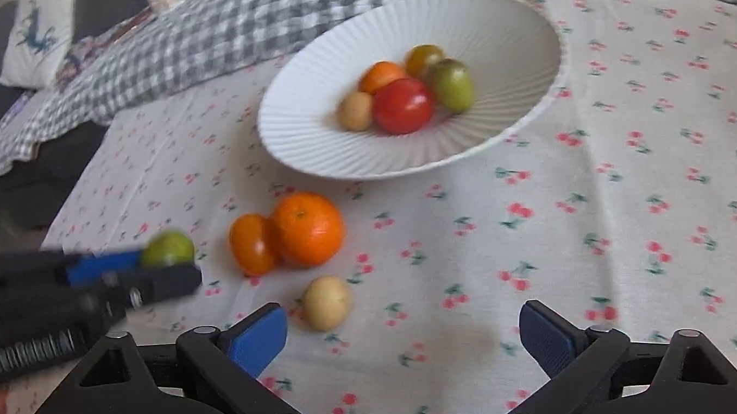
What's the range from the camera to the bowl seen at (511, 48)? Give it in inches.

10.3 in

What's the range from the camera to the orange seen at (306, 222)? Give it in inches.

8.2 in

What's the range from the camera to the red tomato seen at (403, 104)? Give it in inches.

9.8 in

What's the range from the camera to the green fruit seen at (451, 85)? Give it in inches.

9.5 in

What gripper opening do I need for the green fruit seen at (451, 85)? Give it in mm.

25 mm

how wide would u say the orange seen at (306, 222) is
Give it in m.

0.038 m

